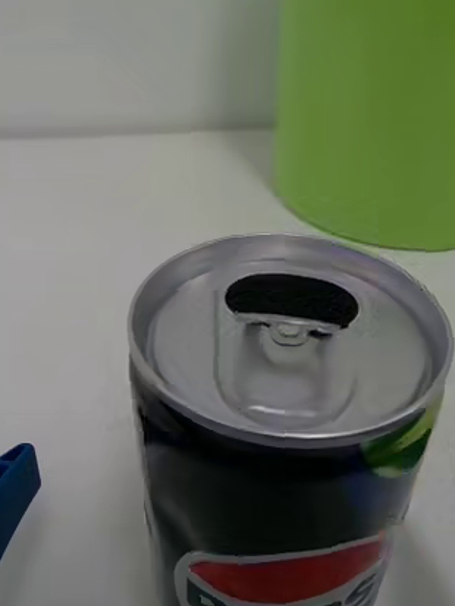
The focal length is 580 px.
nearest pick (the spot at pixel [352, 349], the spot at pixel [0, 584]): The spot at pixel [352, 349]
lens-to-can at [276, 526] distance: 85 millimetres
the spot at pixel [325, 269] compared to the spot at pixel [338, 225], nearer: The spot at pixel [325, 269]
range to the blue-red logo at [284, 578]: 93 millimetres
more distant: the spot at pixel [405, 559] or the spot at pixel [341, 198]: The spot at pixel [341, 198]
